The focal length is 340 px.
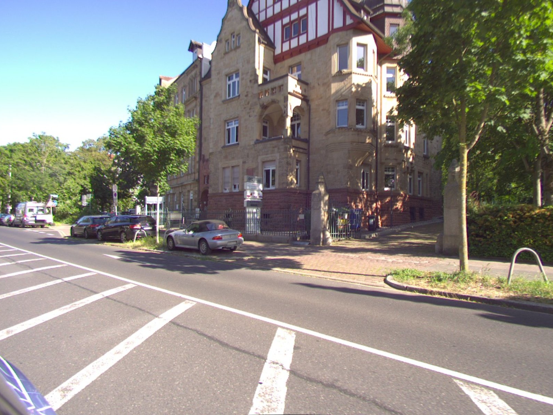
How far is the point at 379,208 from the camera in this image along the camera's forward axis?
24.3 meters

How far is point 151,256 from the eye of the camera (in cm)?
1545

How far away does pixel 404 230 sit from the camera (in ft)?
78.7

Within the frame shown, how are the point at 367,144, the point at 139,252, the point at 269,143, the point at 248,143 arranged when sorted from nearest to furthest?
1. the point at 139,252
2. the point at 367,144
3. the point at 269,143
4. the point at 248,143

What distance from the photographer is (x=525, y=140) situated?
47.4ft

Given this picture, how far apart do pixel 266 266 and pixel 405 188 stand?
17149mm

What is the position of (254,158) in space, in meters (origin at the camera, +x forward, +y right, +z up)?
(24.45, -1.56, 3.35)

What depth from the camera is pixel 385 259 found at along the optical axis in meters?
12.5

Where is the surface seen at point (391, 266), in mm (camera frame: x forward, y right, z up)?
(10924, 3701, -1829)

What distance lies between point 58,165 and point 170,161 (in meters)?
52.5

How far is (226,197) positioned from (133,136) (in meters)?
9.52

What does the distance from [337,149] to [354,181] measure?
2277 mm

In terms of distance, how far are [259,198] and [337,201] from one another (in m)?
5.12

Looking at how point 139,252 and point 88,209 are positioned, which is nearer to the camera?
point 139,252

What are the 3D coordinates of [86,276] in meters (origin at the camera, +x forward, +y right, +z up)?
(9.26, -4.99, -1.76)

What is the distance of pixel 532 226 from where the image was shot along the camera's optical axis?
990cm

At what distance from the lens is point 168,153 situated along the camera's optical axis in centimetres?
1599

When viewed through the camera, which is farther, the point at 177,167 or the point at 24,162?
the point at 24,162

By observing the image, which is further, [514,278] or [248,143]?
[248,143]

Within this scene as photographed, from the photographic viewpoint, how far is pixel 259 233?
2030 cm

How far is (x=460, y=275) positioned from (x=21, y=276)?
11.5m

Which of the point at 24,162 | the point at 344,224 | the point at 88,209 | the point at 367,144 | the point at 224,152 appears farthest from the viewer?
the point at 24,162

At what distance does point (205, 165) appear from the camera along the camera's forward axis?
31.5 meters
